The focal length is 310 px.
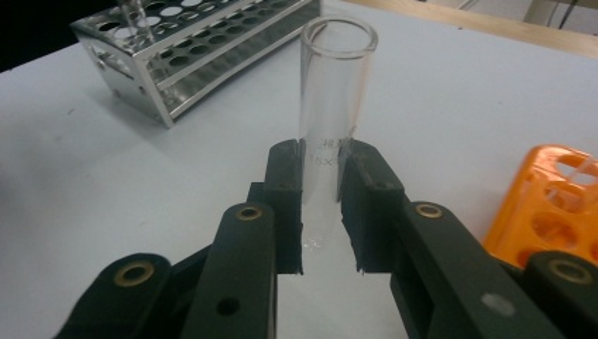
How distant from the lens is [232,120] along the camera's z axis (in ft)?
0.925

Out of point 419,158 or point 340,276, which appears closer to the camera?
point 340,276

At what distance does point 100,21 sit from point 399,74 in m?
0.282

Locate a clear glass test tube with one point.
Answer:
[337, 85]

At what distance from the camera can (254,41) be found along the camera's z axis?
32.6 cm

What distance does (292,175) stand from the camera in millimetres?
82

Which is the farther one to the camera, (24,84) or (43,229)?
(24,84)

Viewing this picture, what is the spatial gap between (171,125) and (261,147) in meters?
0.091

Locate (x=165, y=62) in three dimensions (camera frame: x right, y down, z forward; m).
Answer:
(-0.112, -0.090, 0.258)

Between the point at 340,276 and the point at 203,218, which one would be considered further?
the point at 203,218

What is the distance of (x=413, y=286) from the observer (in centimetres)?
6.8

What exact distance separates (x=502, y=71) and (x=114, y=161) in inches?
14.57

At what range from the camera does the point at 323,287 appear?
17.7cm

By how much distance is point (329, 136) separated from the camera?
0.079 meters

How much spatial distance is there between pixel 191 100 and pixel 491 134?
261 millimetres

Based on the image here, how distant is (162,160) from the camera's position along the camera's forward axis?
0.836 feet

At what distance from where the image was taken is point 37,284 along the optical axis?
191 mm

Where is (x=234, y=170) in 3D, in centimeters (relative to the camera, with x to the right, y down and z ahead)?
(-5.0, 0.1, 24.2)
